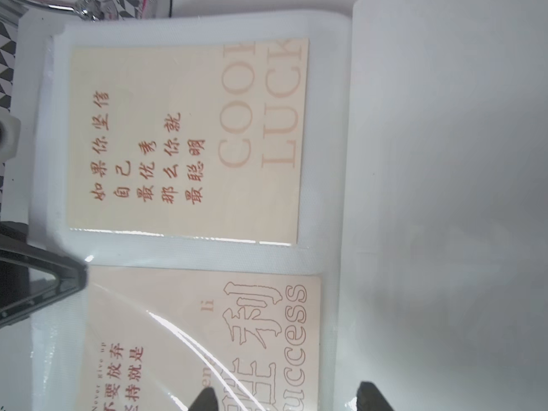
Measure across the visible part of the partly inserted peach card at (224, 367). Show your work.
True span ≈ 14.9 cm
Edges: (83, 361), (318, 371)
Span in the image = √((318 - 83)² + (371 - 361)²) = 235 px
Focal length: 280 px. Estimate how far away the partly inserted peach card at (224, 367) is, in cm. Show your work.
Depth = focal length · true span / span in the image = 280 · 14.9 / 235 = 17.8 cm
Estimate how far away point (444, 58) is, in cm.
12.2
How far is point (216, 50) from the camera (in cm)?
16.5
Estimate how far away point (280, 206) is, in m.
0.157
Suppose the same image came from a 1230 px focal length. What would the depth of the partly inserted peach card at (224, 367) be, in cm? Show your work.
Depth = focal length · true span / span in the image = 1230 · 14.9 / 235 = 78.0 cm
